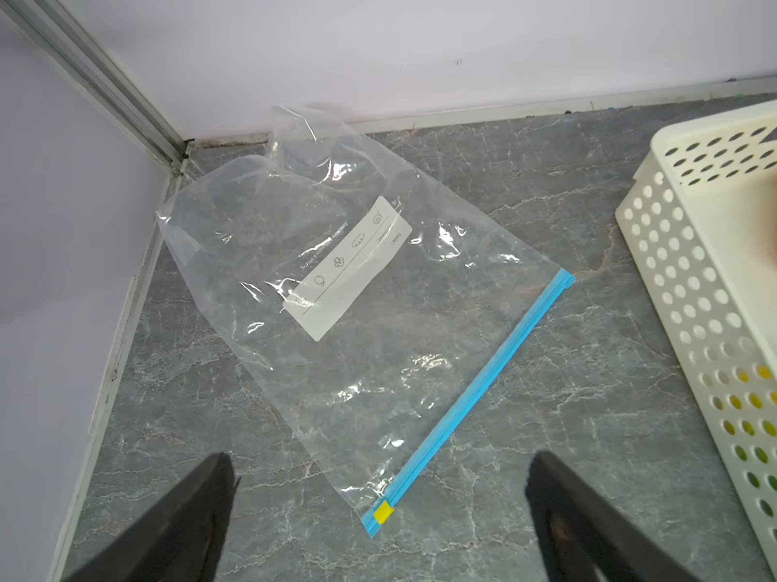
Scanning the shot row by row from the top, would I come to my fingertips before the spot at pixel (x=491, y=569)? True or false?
True.
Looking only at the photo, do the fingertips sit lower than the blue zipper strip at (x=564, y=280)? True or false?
True.
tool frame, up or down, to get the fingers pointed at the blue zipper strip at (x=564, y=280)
It's down.
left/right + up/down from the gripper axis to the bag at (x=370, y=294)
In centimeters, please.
Move 0.2 centimeters left and 6.4 centimeters down.
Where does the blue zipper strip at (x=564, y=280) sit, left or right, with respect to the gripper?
Confirmed: right.
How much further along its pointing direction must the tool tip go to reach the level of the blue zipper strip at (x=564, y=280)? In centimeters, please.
Close to 20.3 centimeters.
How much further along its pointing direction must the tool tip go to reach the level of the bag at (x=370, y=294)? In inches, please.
Something like 8.8 inches.
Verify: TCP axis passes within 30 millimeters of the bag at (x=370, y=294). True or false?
False.
